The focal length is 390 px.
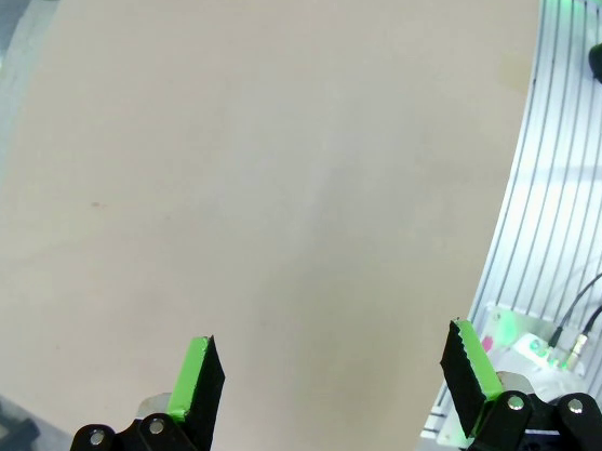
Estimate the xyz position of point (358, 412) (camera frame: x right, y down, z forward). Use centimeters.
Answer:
(6.4, 21.1, 40.6)

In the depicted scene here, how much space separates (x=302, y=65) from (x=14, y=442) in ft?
6.746

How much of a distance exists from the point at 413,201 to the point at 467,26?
8.59 inches

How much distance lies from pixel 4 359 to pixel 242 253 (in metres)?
0.402

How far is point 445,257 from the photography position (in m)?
0.395

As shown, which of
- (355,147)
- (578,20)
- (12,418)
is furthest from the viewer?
(12,418)

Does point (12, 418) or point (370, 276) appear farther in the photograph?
point (12, 418)

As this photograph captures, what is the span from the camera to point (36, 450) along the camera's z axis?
153.4 centimetres

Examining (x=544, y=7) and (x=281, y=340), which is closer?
(x=281, y=340)

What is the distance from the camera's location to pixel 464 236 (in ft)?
1.291

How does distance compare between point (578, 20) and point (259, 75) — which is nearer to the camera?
point (259, 75)

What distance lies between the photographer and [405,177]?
1.292 ft

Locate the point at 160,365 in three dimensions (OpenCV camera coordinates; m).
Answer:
(-0.164, 0.160, 0.415)

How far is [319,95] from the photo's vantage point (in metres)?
0.394

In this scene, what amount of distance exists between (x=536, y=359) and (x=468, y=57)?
41.1cm

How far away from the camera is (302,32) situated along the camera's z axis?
0.392 m

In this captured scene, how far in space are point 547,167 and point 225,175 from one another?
1.570ft

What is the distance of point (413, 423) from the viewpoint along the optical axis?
1.325ft

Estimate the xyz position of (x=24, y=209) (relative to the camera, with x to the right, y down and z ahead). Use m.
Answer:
(-0.355, -0.025, 0.416)

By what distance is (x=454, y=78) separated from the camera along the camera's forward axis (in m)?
0.387

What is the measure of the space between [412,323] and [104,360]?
1.200 feet

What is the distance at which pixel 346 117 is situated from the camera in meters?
0.394

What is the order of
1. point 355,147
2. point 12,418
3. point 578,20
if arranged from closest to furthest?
point 355,147 → point 578,20 → point 12,418
